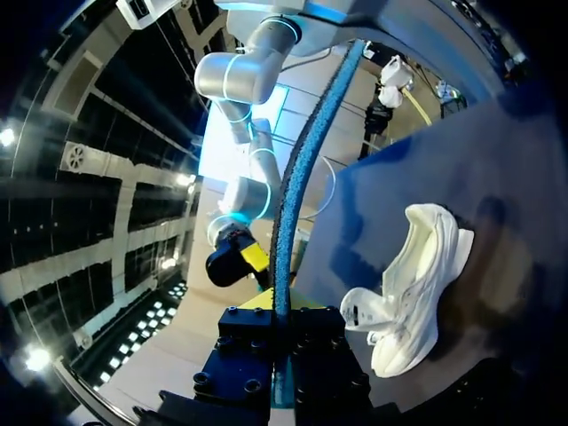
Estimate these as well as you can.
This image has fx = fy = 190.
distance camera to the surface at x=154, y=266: 497.8cm
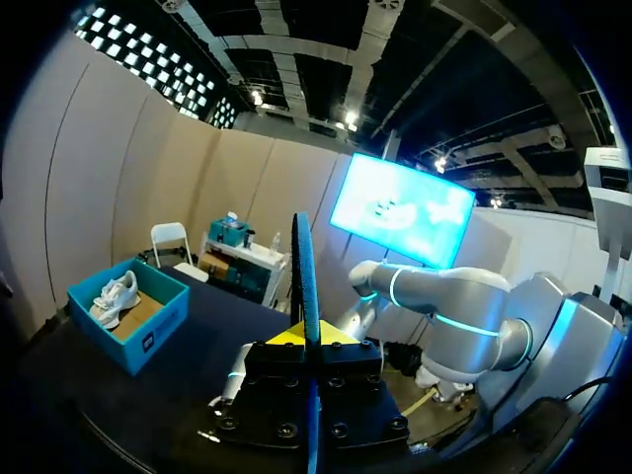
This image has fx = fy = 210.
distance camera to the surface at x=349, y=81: 426.8cm
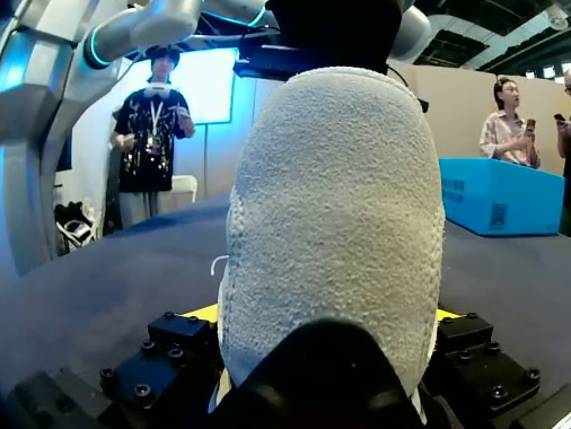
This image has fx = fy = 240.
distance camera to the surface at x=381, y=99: 5.7cm
